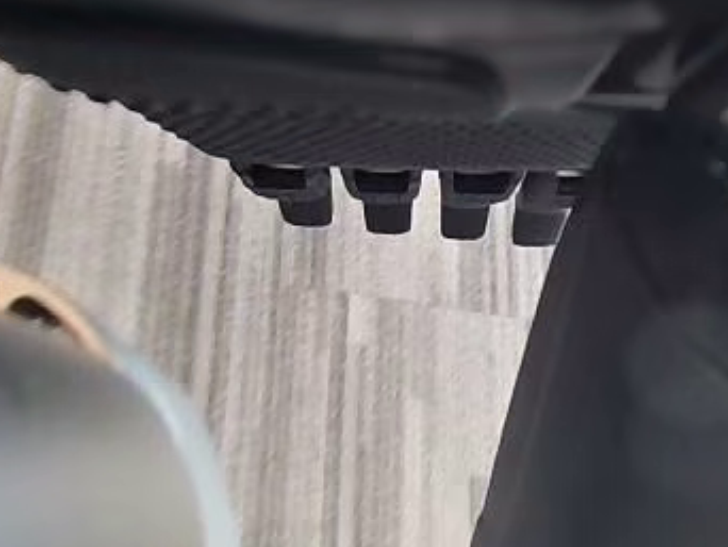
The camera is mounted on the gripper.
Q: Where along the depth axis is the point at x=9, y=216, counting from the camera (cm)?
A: 57.5
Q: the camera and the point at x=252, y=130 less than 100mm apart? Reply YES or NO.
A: YES
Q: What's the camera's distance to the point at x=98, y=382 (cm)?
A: 9.0
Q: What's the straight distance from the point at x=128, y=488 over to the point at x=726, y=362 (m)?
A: 0.081
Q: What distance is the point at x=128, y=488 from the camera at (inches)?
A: 3.6
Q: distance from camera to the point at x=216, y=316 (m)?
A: 0.598
